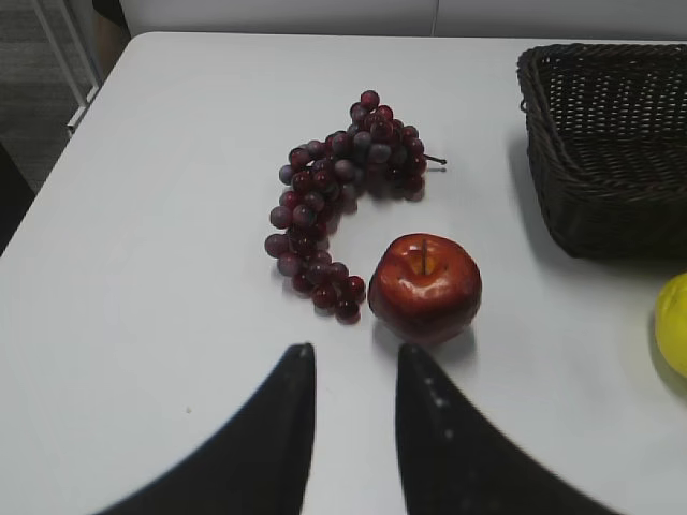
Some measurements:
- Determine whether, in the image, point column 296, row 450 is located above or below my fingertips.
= below
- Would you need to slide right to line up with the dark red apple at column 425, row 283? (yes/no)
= yes
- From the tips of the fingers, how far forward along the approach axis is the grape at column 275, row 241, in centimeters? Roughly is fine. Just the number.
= 27
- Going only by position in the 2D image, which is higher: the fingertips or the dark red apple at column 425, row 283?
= the dark red apple at column 425, row 283
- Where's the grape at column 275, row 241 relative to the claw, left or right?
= left
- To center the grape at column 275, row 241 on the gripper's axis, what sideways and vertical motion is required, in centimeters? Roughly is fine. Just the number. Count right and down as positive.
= -6, 7
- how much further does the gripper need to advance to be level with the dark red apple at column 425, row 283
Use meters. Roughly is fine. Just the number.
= 0.19
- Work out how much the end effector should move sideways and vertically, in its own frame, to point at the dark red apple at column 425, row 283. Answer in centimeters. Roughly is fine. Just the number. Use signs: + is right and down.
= 5, 7
